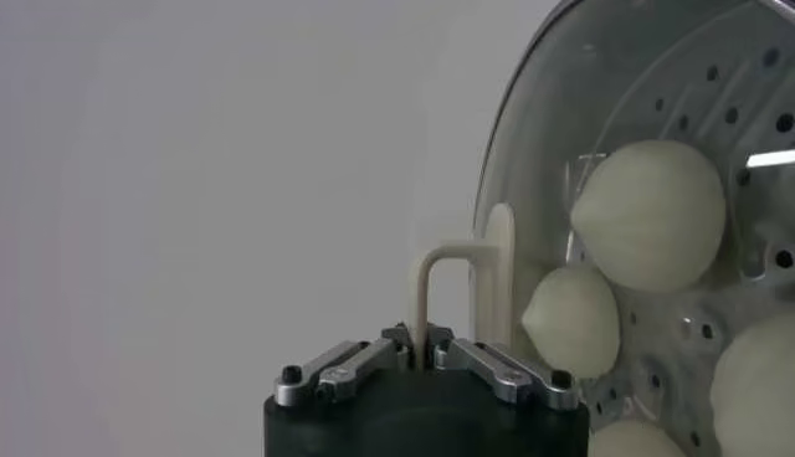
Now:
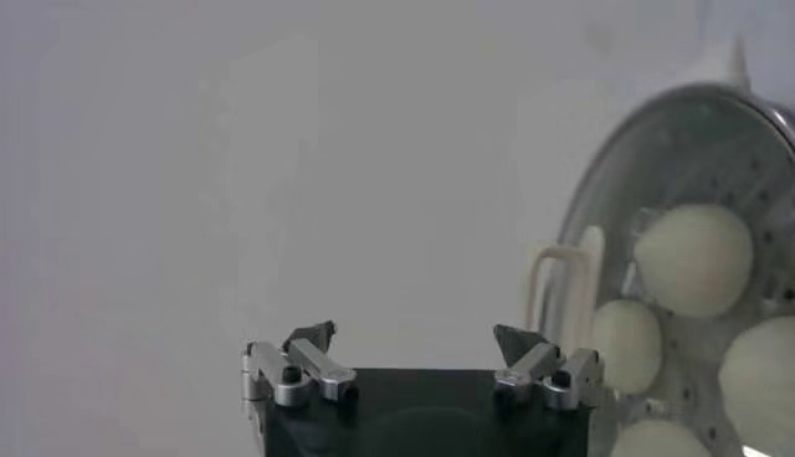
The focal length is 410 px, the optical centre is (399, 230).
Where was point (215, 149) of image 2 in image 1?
[24, 172]
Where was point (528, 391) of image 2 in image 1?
on the gripper
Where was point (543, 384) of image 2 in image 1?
on the gripper
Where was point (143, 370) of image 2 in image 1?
out of view
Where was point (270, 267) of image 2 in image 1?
[145, 303]
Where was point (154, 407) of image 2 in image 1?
out of view
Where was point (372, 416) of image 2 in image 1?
on the gripper
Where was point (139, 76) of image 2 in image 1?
out of view
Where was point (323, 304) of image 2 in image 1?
[223, 330]
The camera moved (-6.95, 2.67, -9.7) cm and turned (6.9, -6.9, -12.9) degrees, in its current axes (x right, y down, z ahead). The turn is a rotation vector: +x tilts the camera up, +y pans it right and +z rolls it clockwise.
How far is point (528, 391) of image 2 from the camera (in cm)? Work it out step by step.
Match in image 1: it moves with the camera, so can't triangulate
Depth ~ 15.4 cm
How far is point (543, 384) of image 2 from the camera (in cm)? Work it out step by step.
Match in image 1: it moves with the camera, so can't triangulate
Depth ~ 15.9 cm
